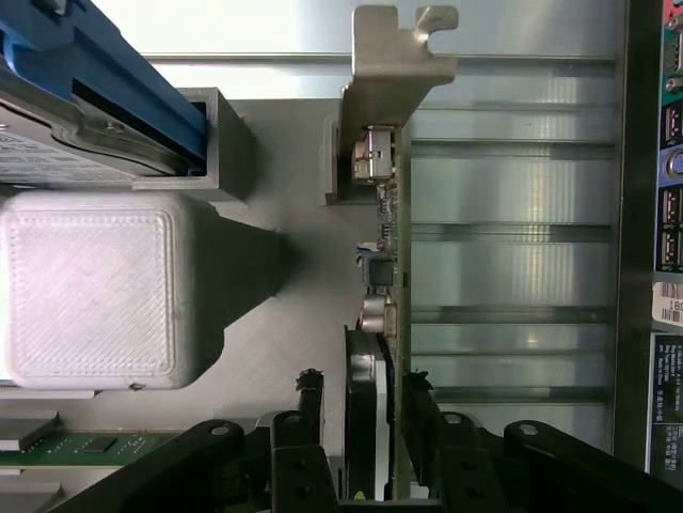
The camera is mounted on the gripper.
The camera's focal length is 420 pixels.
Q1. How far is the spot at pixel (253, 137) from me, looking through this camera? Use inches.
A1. ~7.7in.

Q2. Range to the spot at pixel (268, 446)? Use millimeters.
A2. ~101mm.

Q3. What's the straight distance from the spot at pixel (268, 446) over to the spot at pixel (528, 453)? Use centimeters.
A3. ~6.0cm.

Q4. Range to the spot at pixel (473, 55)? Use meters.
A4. ~0.198m.

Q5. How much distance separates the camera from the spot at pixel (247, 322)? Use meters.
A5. ~0.198m.

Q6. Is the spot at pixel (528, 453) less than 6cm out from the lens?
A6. No.

